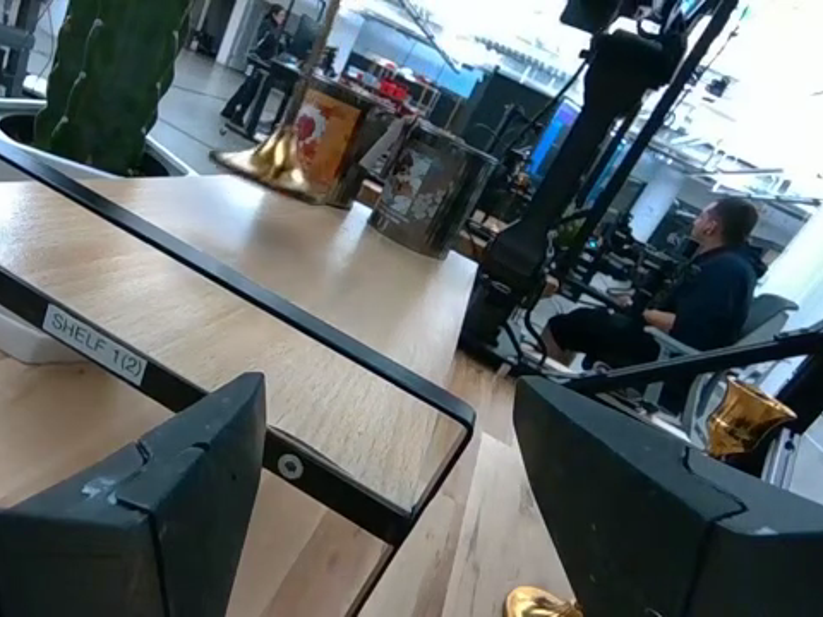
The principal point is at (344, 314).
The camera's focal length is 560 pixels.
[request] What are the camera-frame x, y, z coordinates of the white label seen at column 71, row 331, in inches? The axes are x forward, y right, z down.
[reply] (6.6, -3.3, 0.2)
